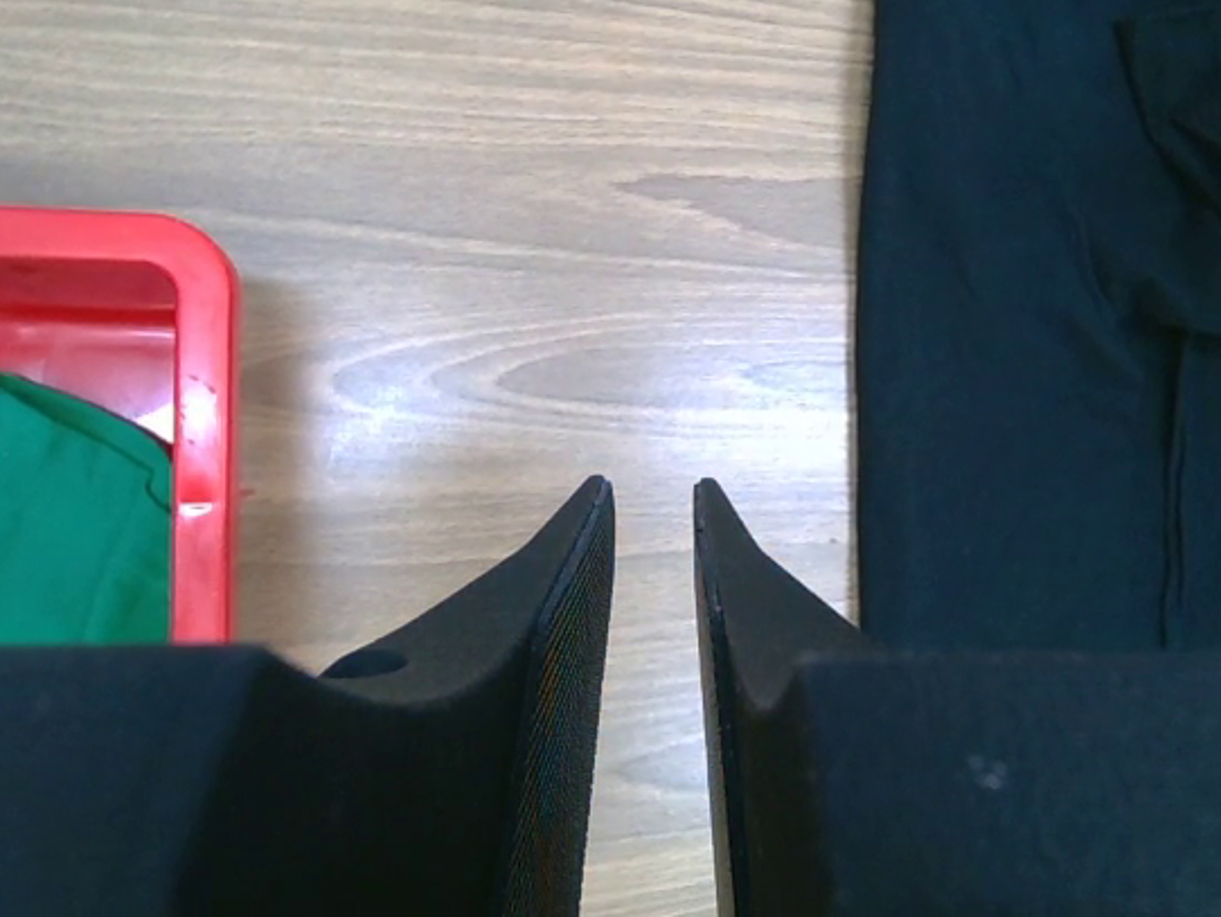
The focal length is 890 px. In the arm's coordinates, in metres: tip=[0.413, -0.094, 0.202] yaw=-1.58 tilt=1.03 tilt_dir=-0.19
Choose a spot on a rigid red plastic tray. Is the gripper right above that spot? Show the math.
Rigid red plastic tray: pixel (111, 307)
Spot straight below the gripper: (527, 498)
Error right in the picture ≈ -0.134 m
Error up in the picture ≈ 0.061 m
Picture right, in the arm's axes = (cos(yaw), sin(yaw)) = (cos(-1.58), sin(-1.58)) = (-0.009, -1.000)
Picture up, in the arm's axes = (-sin(yaw), cos(yaw)) = (1.000, -0.009)
Move = error right · picture right + error up · picture up = -0.134 · (-0.009, -1.000) + 0.061 · (1.000, -0.009) = (0.062, 0.133) m
New position = tip + move = (0.413, -0.094) + (0.062, 0.133) = (0.475, 0.039) m
Distance to move = √(0.062² + 0.133²) = 0.147 m
Lined up (within 0.02 m)? 0.147 ≥ 0.02, so no
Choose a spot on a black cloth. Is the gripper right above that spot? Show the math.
Black cloth: pixel (1093, 336)
Spot straight below the gripper: (527, 498)
Error right in the picture ≈ 0.243 m
Error up in the picture ≈ 0.068 m
Picture right, in the arm's axes = (cos(yaw), sin(yaw)) = (cos(-1.58), sin(-1.58)) = (-0.009, -1.000)
Picture up, in the arm's axes = (-sin(yaw), cos(yaw)) = (1.000, -0.009)
Move = error right · picture right + error up · picture up = 0.243 · (-0.009, -1.000) + 0.068 · (1.000, -0.009) = (0.066, -0.244) m
New position = tip + move = (0.413, -0.094) + (0.066, -0.244) = (0.479, -0.338) m
Distance to move = √(0.066² + (-0.244)²) = 0.253 m
Lined up (within 0.02 m)? 0.253 ≥ 0.02, so no
